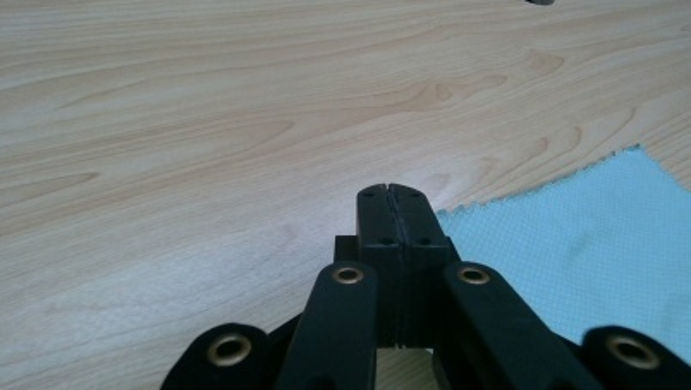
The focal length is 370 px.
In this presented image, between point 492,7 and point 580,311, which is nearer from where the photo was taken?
point 580,311

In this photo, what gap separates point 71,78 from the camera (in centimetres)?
20.1

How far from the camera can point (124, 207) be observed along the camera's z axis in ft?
0.556

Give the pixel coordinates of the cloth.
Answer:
[590,253]

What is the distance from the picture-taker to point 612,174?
235 mm

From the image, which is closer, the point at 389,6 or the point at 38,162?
the point at 38,162

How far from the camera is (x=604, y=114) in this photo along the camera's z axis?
0.874 ft

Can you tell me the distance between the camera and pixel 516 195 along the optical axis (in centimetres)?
21.3

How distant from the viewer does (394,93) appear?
24.0 centimetres

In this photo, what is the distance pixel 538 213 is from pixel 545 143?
0.058 metres

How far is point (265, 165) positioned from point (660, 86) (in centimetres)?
32.6

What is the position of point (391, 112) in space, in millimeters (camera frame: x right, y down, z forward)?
(28, -51, 230)

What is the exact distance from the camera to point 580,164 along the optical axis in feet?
0.772

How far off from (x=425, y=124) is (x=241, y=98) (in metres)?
0.111

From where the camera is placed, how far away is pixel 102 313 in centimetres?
14.5

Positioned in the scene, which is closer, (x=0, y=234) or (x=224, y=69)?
(x=0, y=234)

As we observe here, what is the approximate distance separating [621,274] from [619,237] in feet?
0.077

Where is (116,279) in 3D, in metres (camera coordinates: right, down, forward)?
(-0.094, 0.034, 0.153)
